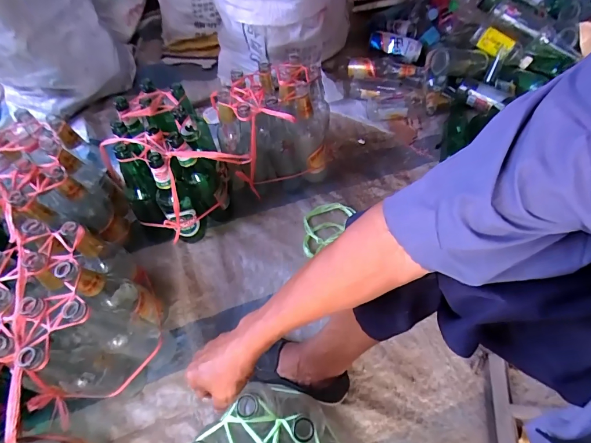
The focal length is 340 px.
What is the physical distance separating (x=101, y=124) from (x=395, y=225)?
952 millimetres

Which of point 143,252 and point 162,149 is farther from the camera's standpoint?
point 143,252

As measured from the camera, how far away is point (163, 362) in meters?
0.65

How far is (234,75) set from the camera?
2.357 feet

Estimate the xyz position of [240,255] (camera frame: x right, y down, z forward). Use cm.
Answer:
(-12.6, 7.7, 77.2)

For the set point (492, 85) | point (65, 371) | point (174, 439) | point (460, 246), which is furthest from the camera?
point (492, 85)

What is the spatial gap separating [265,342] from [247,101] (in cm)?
47.6

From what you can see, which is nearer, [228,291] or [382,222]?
[382,222]

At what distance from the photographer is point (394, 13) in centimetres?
112.8

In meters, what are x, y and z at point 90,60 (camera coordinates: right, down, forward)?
(-0.527, -0.416, 0.870)

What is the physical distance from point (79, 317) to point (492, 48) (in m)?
1.12

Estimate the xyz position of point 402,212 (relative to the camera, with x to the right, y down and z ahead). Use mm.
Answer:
(91, -8, 287)

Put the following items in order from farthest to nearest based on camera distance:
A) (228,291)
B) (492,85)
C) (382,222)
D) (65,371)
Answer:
(492,85) > (228,291) > (65,371) > (382,222)

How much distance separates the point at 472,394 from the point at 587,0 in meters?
1.20

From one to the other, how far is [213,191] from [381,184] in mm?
433

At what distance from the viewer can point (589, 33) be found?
853 mm

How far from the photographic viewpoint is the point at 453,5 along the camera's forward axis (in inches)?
40.62

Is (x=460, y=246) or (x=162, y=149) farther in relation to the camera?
(x=162, y=149)

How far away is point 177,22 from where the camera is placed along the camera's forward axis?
3.860 ft

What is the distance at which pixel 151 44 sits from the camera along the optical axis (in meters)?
1.11

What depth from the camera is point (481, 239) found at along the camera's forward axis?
249 mm

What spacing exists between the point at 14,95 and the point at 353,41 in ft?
3.23

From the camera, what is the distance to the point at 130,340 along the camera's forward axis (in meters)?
0.53
